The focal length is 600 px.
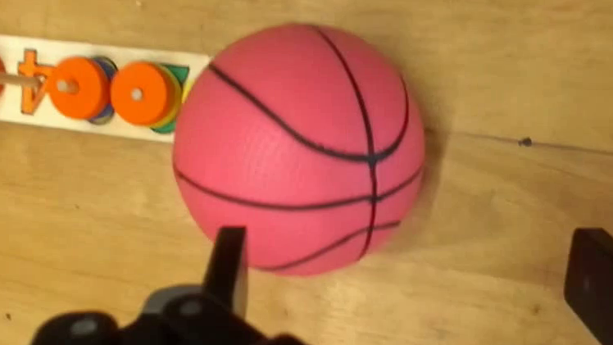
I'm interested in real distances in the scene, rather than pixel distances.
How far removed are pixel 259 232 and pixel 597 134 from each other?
187 millimetres

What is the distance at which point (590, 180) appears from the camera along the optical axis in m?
0.321

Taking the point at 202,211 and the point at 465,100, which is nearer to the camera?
the point at 202,211

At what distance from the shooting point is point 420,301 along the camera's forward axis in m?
0.347

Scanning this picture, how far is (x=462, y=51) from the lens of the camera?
0.330m

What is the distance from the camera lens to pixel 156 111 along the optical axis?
1.110 feet

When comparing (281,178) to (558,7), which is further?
(558,7)

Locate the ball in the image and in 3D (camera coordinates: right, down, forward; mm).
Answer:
(298, 147), at (-3, -11, 252)

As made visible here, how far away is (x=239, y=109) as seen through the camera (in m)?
0.256

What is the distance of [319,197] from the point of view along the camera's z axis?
259 mm

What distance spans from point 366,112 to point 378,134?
11 mm

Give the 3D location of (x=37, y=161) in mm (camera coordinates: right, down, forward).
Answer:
(-179, -8, 396)

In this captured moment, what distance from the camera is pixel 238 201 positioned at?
0.262m

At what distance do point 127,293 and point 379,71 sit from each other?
22.7 cm

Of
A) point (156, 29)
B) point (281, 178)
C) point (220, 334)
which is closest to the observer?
point (220, 334)

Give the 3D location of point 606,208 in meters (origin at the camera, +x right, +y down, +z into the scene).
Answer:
(0.158, 0.019, 0.321)

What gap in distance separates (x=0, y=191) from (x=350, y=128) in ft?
0.894

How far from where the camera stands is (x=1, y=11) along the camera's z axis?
0.392 m
